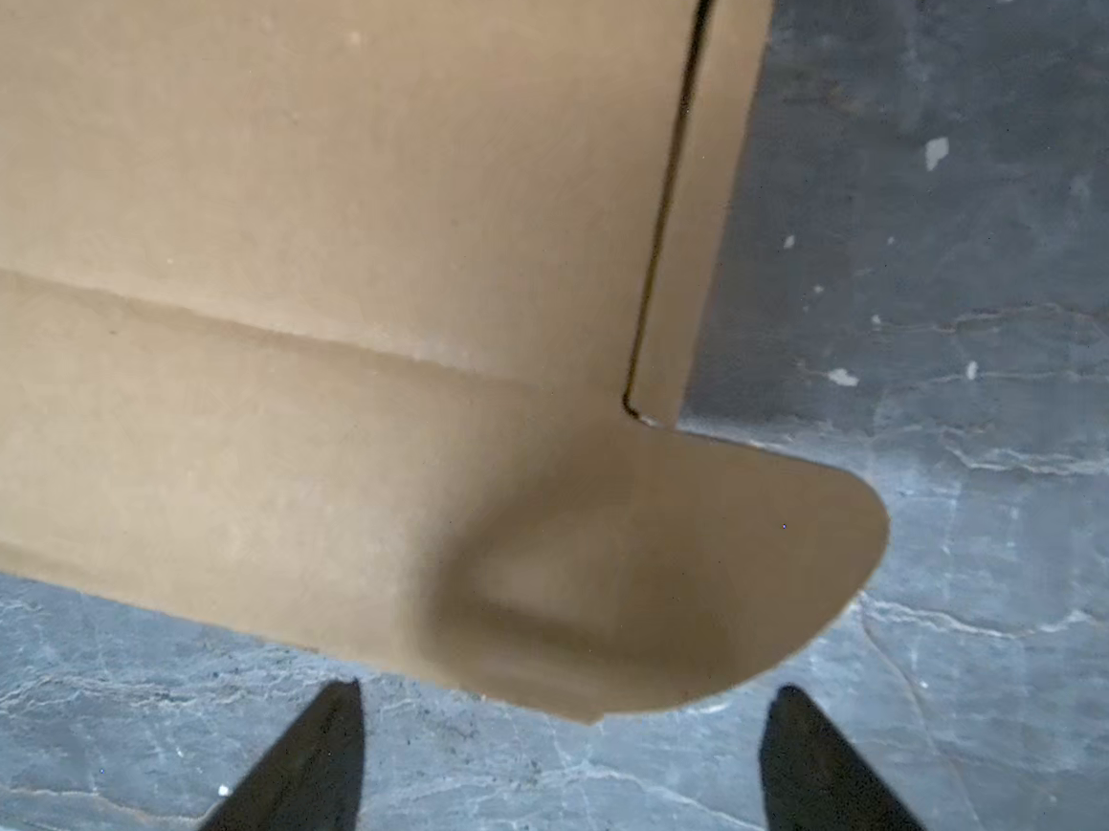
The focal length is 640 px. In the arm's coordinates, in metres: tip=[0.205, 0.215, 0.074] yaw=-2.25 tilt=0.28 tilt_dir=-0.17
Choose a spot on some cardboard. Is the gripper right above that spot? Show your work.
Cardboard: at (217, 108)
Going straight down, the gripper lands at: (612, 504)
Gap right in the image ≈ -0.053 m
Gap up in the image ≈ 0.080 m
Image right, in the arm's axes = (cos(yaw), sin(yaw)) = (cos(-2.25), sin(-2.25)) = (-0.628, -0.778)
Image up, in the arm's axes = (-sin(yaw), cos(yaw)) = (0.778, -0.628)
Move = gap right * image right + gap up * image up = -0.053 * (-0.628, -0.778) + 0.080 * (0.778, -0.628) = (0.096, -0.009) m
Goal = tip + move = (0.205, 0.215) + (0.096, -0.009) = (0.301, 0.206) m
Distance to move = sqrt(0.096^2 + (-0.009)^2) = 0.096 m
Lined up (within 0.02 m)? 0.096 >= 0.02, so no
